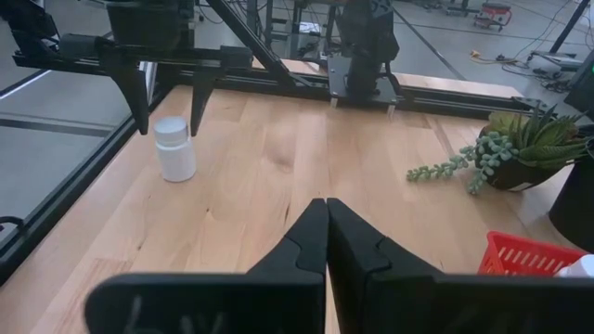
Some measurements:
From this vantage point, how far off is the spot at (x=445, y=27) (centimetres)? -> 436.5 cm
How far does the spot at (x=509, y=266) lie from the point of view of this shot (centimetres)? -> 28.3 cm
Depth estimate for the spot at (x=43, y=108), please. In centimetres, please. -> 180.9 cm
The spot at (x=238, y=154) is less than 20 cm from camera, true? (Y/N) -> N
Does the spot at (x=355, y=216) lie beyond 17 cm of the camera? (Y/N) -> N
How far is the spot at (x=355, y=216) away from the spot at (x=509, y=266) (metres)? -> 0.279 m
